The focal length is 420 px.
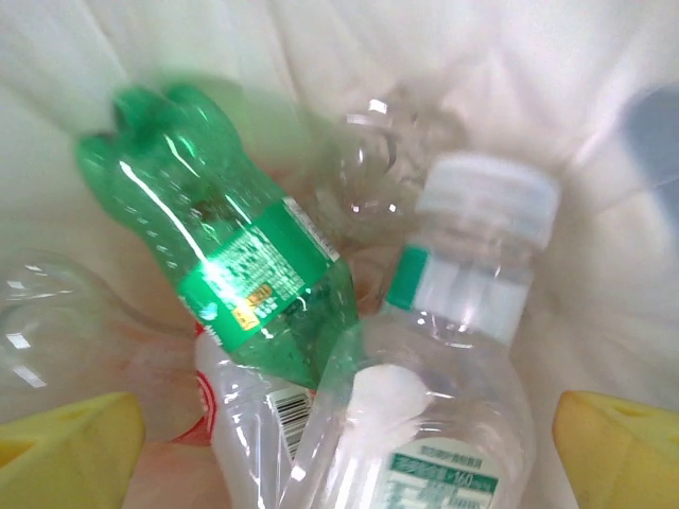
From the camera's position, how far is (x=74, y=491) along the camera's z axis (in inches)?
2.81

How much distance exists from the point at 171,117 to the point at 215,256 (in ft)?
0.20

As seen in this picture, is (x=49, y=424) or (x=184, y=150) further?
(x=184, y=150)

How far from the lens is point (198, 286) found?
0.15 meters

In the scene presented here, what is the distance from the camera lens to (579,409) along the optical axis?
0.08m

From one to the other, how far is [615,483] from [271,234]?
0.12 meters

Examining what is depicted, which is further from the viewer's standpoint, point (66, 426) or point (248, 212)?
point (248, 212)

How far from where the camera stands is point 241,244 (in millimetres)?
152

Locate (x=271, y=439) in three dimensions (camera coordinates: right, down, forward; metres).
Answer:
(-0.031, 0.079, 0.181)

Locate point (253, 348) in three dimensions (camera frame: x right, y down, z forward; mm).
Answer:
(-34, 34, 160)

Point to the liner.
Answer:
(350, 53)

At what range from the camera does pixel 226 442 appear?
0.616 ft

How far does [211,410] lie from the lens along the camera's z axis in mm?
192

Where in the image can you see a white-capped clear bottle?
[467,318]

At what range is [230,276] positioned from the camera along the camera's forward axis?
152 millimetres

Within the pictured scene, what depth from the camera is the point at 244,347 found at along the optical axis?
0.16 m

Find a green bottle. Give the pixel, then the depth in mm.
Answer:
[239,260], 152 mm

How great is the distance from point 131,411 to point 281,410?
0.10m

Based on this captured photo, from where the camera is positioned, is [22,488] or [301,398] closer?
[22,488]

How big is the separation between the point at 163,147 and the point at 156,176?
0.01 metres
